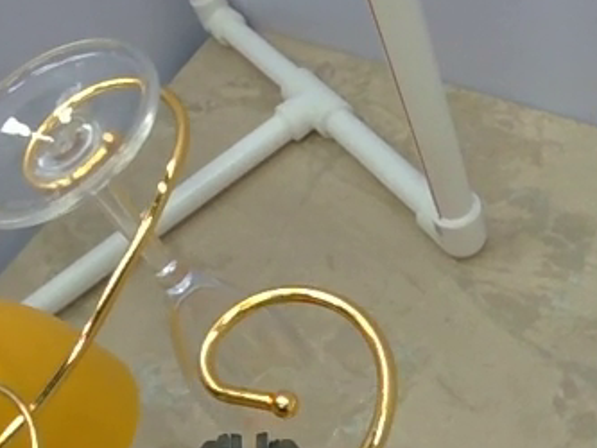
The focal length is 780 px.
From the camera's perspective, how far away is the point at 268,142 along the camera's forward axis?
25.97 inches

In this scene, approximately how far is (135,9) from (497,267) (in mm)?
430

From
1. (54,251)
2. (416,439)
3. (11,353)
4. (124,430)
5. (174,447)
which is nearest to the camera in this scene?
(11,353)

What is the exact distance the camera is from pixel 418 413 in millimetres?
505

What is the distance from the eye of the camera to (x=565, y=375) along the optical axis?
1.608 ft

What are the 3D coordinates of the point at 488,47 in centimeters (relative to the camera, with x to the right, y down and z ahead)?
(14.2, -13.1, 60.4)

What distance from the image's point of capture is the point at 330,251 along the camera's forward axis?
60.2cm

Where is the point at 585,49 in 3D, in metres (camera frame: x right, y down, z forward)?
(0.193, -0.117, 0.546)

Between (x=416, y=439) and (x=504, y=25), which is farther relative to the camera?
(x=504, y=25)

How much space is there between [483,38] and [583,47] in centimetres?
8.0

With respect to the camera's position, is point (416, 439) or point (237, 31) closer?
point (416, 439)

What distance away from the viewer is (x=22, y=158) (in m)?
0.230

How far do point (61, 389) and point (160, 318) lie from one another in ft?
0.997

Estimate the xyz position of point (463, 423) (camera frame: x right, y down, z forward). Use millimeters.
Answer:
(104, 128, 492)

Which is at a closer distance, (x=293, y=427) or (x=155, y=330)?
(x=293, y=427)

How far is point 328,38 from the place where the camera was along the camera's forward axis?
72.9 cm

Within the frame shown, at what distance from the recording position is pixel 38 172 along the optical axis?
225 mm

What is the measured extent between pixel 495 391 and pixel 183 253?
0.922 feet

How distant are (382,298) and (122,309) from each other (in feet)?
0.715

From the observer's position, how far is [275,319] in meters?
0.582

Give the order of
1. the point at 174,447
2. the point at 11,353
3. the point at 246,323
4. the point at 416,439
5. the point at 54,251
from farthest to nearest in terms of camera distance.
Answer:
the point at 54,251
the point at 246,323
the point at 174,447
the point at 416,439
the point at 11,353

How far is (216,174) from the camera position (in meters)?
0.656

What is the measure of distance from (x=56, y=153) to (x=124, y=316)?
0.422m
